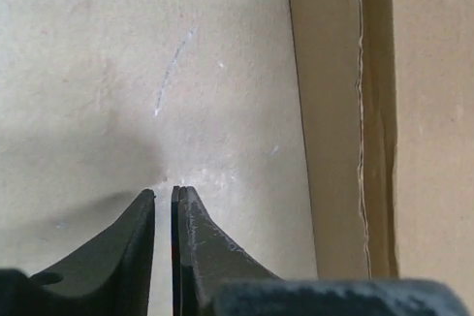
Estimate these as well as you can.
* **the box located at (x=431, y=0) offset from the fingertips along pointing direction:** 1.3 inches.
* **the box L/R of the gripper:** Right.
